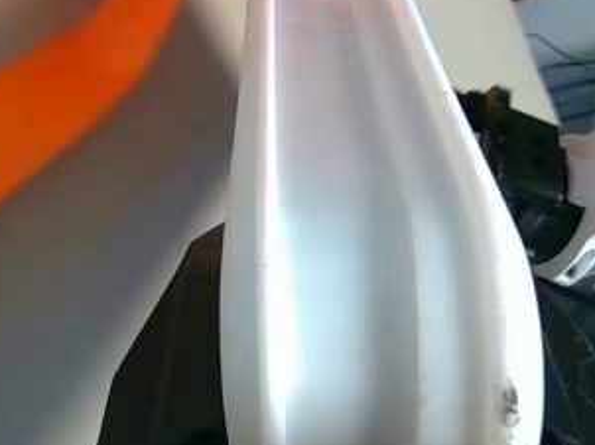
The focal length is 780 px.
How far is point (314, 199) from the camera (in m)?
0.09
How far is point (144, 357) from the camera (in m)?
0.09
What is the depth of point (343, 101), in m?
0.10
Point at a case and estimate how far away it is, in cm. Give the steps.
Location: (355, 188)
Opposite edges: (227, 214), (507, 208)
Span in the image = sqrt((507 - 227)**2 + (214 - 208)**2) = 280 px
Real span ~ 3.1 cm
Depth = focal length * real span / span in the image = 780 * 3.1 / 280 = 8.6 cm
